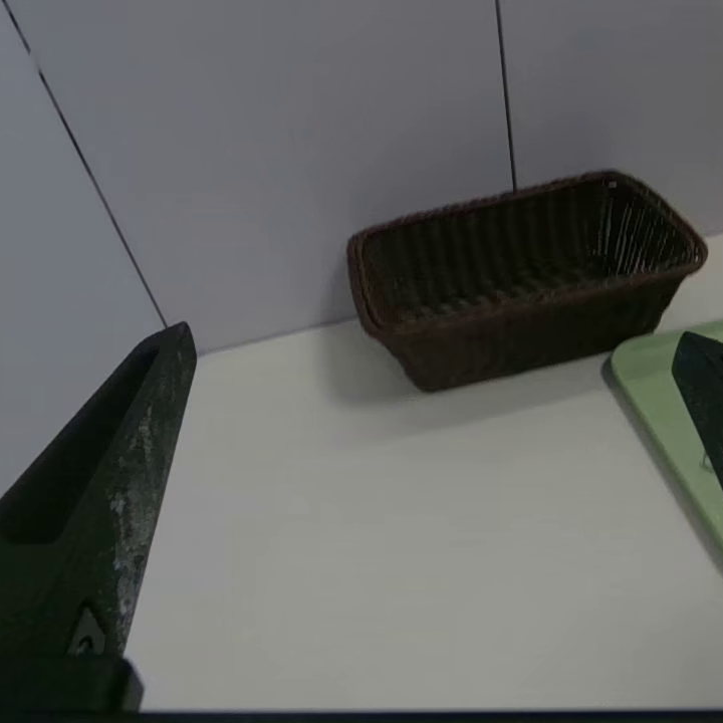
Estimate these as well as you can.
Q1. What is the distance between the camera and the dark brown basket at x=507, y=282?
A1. 0.703 metres.

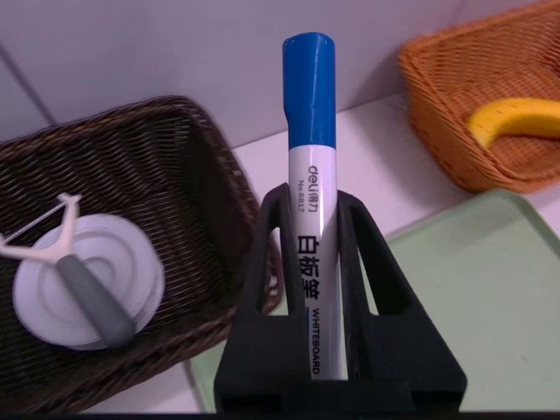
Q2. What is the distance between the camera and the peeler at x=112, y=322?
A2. 0.268 metres.

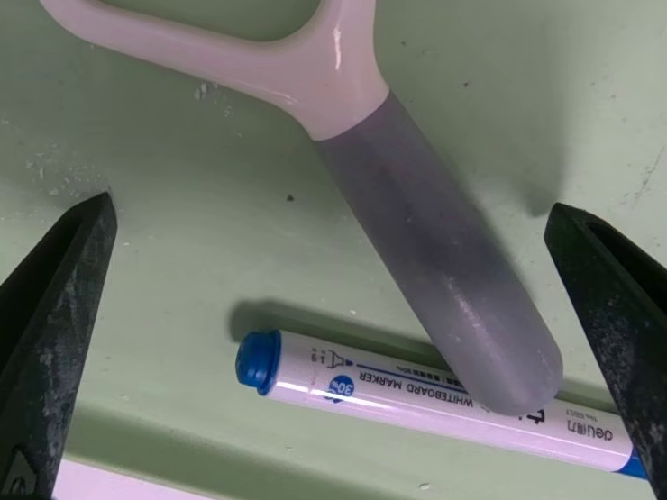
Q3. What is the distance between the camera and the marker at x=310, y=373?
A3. 0.134 metres.

